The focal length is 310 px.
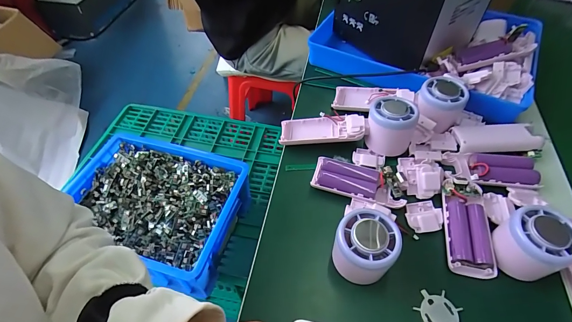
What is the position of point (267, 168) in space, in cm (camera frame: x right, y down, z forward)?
(-4.7, 2.1, 81.4)

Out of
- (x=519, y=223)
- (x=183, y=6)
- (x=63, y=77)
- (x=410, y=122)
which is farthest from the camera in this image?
(x=63, y=77)

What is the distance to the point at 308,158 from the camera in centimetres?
38.5

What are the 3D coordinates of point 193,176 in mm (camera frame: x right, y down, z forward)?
(-196, 33, 651)

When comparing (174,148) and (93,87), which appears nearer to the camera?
(174,148)

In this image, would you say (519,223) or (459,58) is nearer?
(519,223)

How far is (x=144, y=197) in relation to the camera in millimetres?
634

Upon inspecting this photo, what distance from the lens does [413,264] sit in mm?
304

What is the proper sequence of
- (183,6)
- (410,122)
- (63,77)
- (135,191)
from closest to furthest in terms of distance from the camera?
(410,122), (135,191), (183,6), (63,77)

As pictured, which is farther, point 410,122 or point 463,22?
point 463,22

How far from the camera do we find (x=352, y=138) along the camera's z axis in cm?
37.7

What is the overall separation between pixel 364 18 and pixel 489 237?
33.4 cm

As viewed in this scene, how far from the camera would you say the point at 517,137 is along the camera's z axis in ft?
1.25

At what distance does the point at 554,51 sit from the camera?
71.6 centimetres

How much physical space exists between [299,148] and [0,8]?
1645 mm

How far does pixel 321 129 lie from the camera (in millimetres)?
407

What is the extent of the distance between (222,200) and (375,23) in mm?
419

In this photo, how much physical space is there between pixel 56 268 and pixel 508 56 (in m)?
0.57

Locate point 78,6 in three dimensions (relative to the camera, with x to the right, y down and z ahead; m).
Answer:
(-1.070, -0.797, 1.598)

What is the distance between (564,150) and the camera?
0.74 metres

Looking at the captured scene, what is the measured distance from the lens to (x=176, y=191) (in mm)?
640

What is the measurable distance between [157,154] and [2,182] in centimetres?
45.0

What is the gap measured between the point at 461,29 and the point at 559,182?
23.2 centimetres
